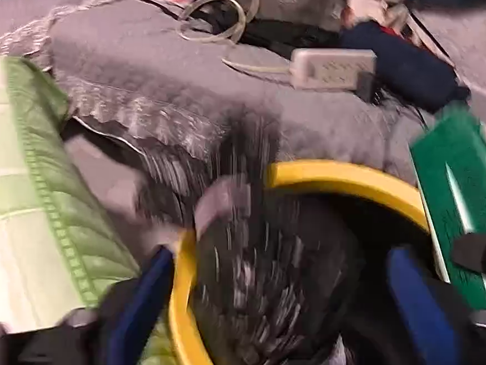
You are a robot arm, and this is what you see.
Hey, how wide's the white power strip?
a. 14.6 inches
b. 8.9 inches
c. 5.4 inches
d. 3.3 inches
d. 3.3 inches

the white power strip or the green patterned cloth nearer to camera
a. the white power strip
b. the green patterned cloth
b. the green patterned cloth

